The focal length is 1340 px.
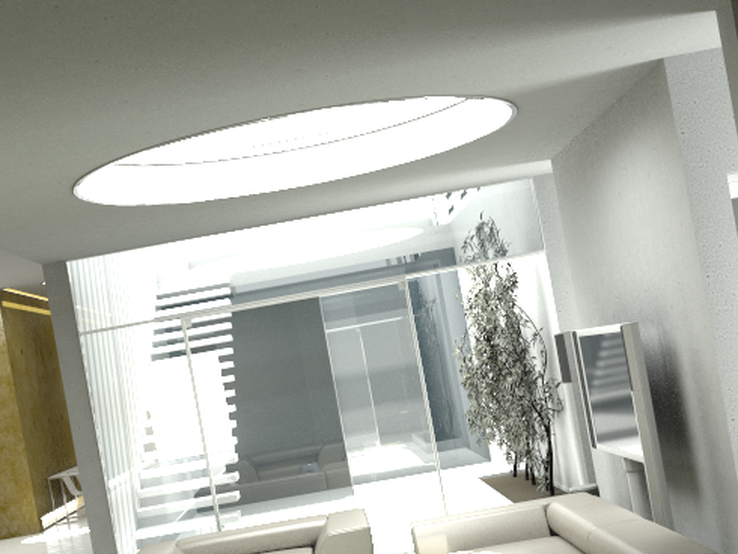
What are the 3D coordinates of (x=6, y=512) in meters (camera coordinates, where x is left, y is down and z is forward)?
(4.80, 3.12, 17.28)

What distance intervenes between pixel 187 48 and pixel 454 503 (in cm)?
878

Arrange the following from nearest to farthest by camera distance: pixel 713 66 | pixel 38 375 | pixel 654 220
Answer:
pixel 713 66, pixel 654 220, pixel 38 375

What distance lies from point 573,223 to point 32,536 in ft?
33.7

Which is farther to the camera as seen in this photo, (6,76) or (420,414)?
(420,414)

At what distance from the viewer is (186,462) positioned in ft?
33.9

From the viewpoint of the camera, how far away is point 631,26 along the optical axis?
5.78 meters

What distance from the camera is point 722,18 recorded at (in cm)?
572

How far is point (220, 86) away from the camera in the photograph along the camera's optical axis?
5.40 meters

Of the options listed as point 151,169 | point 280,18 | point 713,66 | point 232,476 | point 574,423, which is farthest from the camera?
point 232,476

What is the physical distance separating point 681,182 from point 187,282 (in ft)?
15.8

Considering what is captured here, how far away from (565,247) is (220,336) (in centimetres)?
277

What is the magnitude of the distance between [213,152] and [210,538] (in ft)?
8.02

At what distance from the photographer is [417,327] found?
54.5 ft

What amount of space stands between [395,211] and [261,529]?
315 cm

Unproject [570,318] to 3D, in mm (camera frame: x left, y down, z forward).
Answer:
(-1559, 330, 10536)

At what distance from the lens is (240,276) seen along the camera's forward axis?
10459 mm

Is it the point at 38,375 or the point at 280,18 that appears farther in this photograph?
the point at 38,375

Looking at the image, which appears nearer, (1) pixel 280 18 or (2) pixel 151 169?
(1) pixel 280 18

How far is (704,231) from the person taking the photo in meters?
6.58

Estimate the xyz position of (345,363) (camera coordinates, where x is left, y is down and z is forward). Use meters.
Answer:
(0.18, 0.68, 10.41)

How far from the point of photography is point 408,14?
4.85 metres

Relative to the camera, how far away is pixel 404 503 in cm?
1035
